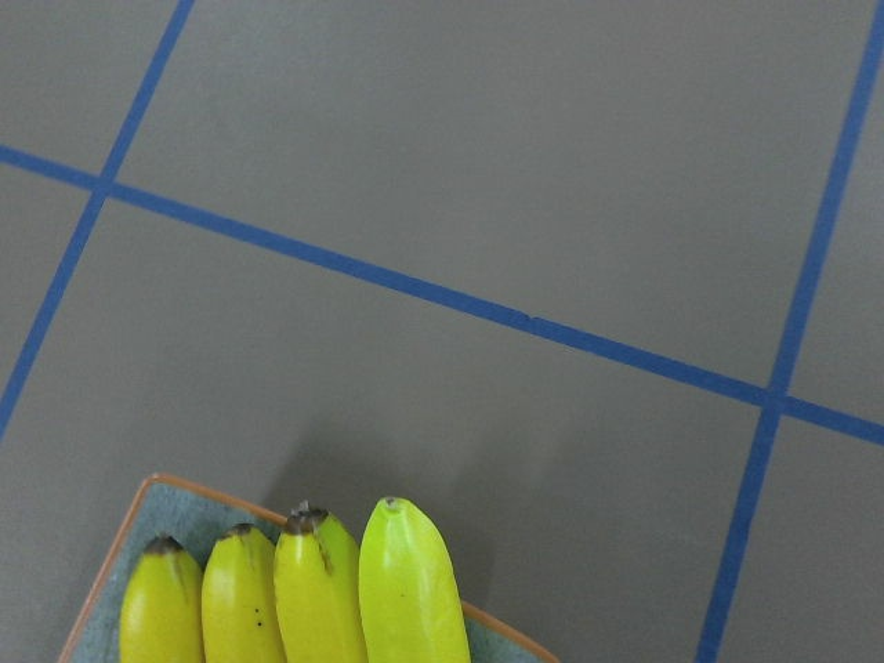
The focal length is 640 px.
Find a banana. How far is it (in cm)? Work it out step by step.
Pixel: (160, 600)
Endpoints: (123, 598), (199, 598)
Size in pixels = 199 − 123 = 76 px
Physical size ≈ 3.2 cm
Distance from the camera = focal length × physical size / size in pixels = 640 × 3.2 / 76 = 26.9 cm
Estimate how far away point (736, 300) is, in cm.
34.5
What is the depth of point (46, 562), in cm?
35.8
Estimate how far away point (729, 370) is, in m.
0.339
